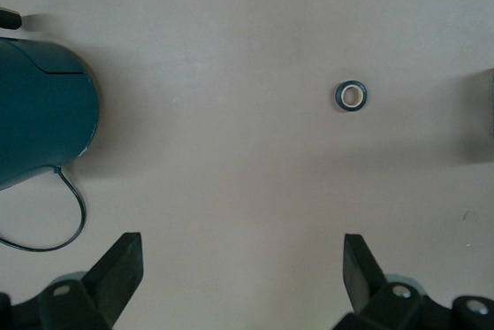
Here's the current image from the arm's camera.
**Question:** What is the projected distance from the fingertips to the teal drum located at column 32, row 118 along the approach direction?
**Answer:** That'd be 28.7 centimetres.

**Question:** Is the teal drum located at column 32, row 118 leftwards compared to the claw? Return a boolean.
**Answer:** True

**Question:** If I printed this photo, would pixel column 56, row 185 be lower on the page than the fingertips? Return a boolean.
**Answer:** False.

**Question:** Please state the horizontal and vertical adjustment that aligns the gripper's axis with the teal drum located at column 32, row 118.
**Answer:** The gripper should go 29.6 centimetres left and 4.7 centimetres up.

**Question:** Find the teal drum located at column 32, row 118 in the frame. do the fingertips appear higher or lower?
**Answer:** The fingertips are lower in the frame.

